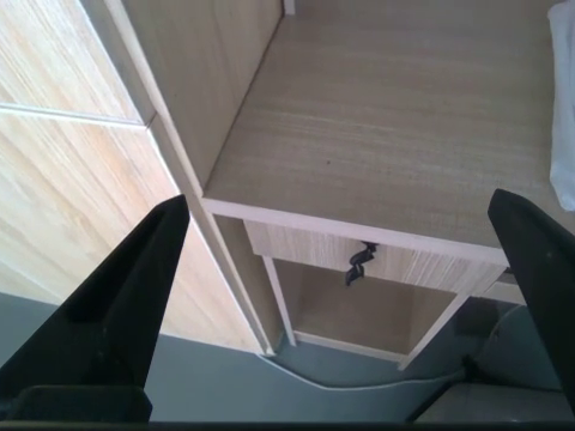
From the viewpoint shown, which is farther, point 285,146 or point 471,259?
point 285,146

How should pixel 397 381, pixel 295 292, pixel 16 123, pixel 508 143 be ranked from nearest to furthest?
1. pixel 16 123
2. pixel 508 143
3. pixel 295 292
4. pixel 397 381

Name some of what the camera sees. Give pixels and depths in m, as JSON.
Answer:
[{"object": "counter", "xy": [397, 108], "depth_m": 0.448}]

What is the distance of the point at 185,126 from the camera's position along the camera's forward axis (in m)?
0.345

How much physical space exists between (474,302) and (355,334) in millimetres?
379

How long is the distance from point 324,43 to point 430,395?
834mm

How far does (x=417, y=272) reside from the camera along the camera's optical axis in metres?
0.459

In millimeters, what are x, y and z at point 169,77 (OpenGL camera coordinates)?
(-91, 107, -306)

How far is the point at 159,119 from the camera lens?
316mm

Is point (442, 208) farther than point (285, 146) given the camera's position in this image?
No

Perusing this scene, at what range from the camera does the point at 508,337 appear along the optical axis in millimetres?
981

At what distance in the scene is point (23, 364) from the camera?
71 mm

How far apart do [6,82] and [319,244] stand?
0.317 metres

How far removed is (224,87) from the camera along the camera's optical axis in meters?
0.413

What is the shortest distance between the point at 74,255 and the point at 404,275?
0.476 metres

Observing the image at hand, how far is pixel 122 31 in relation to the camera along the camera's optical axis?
0.254 metres

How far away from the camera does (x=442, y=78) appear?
467 mm

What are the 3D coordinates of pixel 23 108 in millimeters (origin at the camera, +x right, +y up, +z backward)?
(-211, 86, -319)
